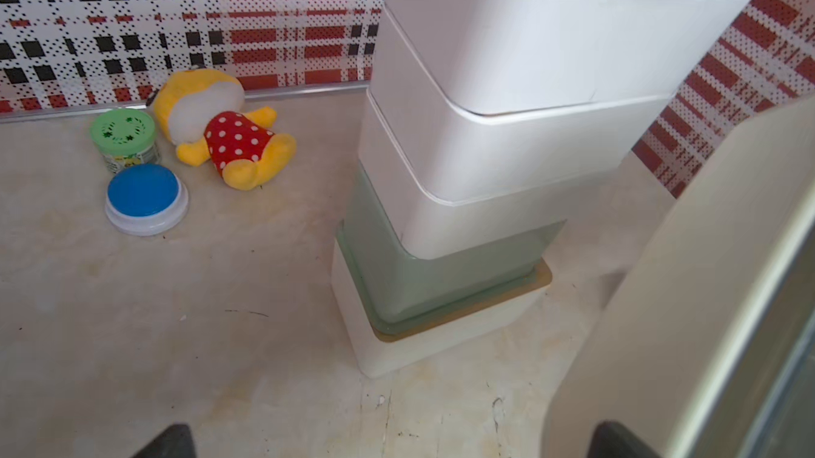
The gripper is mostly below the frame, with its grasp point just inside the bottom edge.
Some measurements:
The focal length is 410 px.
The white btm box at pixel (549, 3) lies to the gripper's right.
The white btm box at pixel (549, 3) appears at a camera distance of 6.7 inches.
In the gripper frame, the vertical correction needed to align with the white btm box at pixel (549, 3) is 3.3 inches up.
